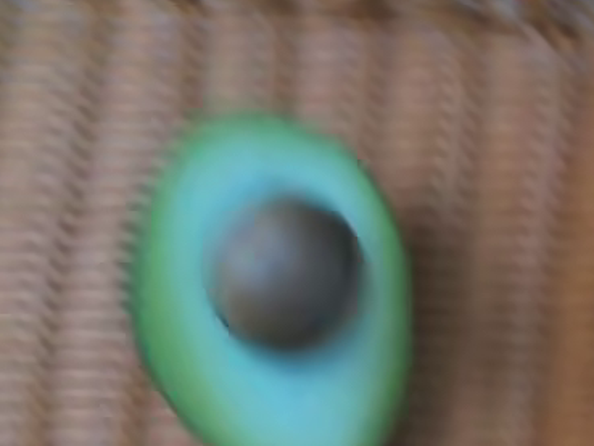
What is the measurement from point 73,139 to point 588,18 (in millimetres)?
139

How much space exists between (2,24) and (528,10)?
0.458ft

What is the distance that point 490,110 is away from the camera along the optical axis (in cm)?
26.5

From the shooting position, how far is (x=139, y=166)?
262 mm

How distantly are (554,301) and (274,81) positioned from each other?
95 millimetres

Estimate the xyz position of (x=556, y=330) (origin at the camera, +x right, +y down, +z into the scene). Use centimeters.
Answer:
(6.8, 2.8, 25.6)

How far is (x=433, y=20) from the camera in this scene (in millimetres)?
268

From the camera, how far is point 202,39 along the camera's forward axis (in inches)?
10.51

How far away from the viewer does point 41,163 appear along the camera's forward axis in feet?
0.861

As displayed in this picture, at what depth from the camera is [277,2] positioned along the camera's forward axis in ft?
0.875

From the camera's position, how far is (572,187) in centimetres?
26.1

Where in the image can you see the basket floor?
[274,305]

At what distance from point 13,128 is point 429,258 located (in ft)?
0.378

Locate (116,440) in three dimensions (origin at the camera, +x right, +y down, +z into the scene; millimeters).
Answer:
(-47, 56, 251)

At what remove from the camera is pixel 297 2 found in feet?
0.874
